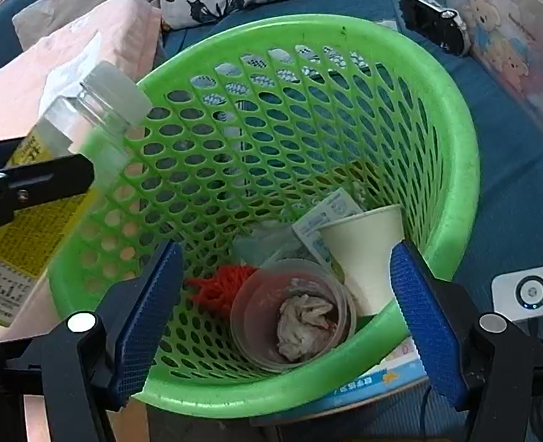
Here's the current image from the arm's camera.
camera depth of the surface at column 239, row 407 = 14.3cm
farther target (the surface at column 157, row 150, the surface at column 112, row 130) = the surface at column 157, row 150
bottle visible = Y
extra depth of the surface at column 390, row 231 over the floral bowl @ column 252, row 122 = not visible
